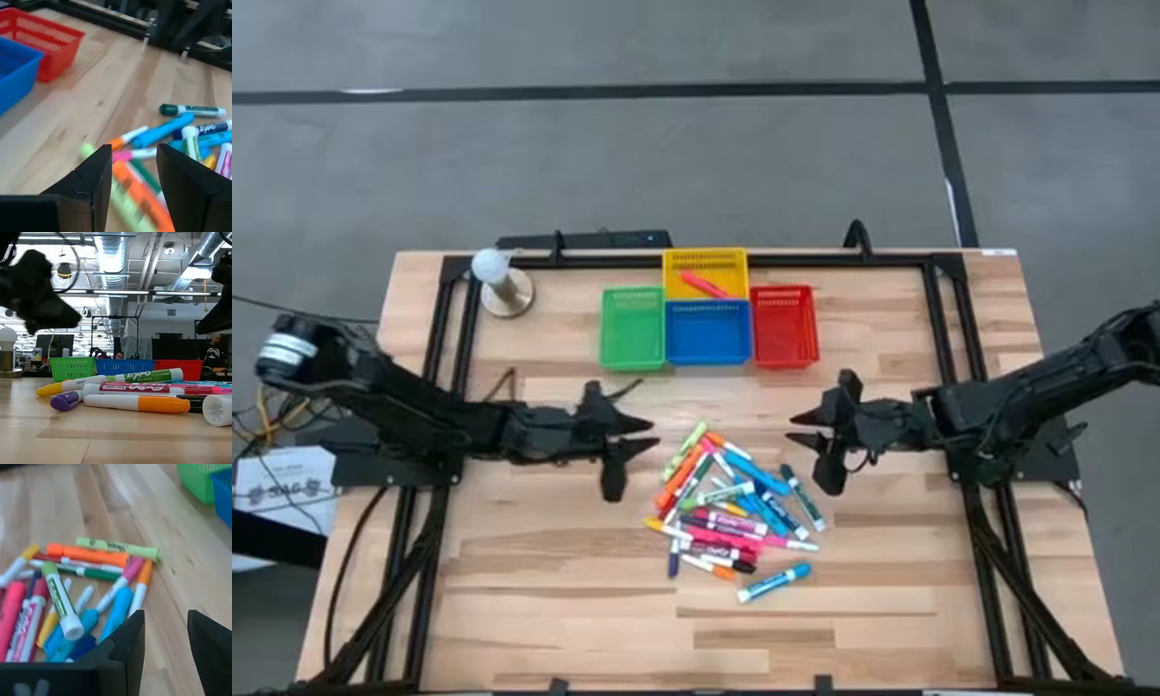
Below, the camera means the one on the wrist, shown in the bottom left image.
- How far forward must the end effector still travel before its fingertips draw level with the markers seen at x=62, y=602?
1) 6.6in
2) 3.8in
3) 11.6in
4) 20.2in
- 2) 3.8in
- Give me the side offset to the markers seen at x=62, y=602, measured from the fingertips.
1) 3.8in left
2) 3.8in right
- 1) 3.8in left
